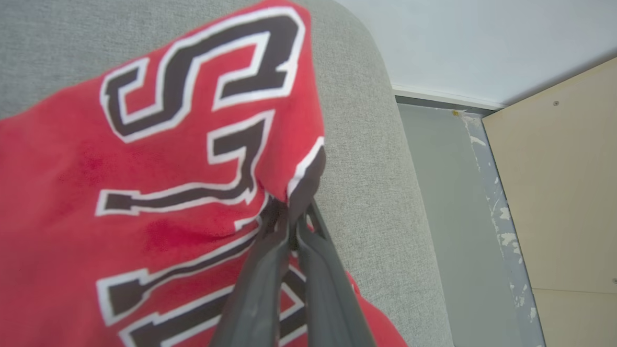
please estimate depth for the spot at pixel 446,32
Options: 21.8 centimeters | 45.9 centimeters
45.9 centimeters
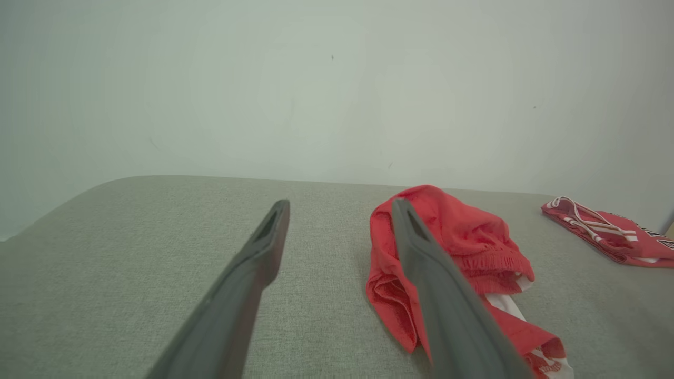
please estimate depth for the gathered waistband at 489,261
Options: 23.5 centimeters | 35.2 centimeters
23.5 centimeters
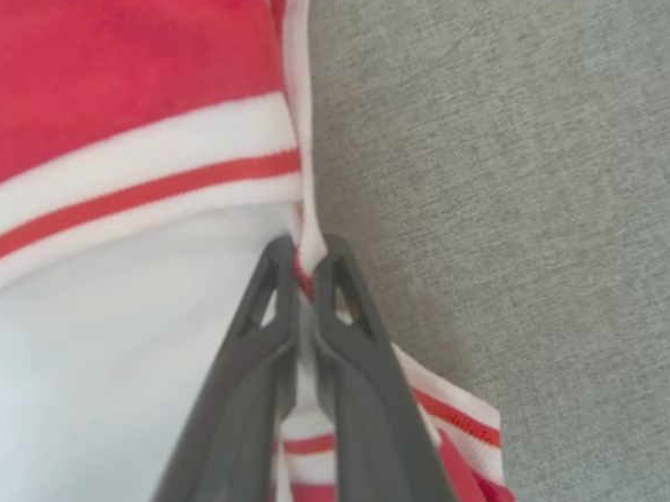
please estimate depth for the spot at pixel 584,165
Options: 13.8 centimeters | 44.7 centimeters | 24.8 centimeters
13.8 centimeters
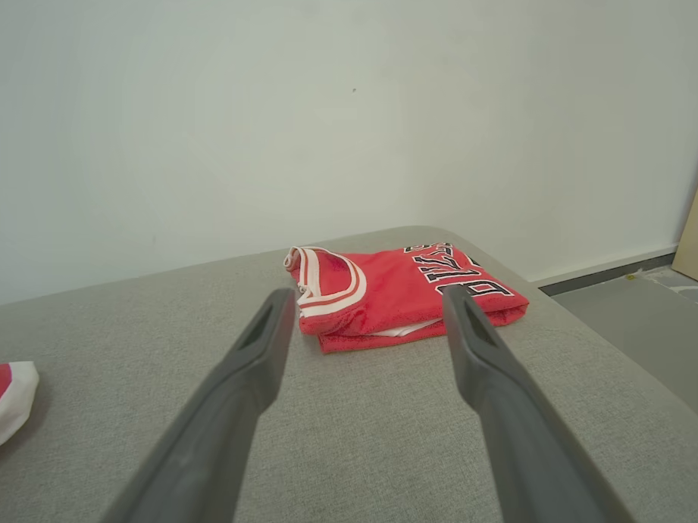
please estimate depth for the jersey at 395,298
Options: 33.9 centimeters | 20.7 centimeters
33.9 centimeters
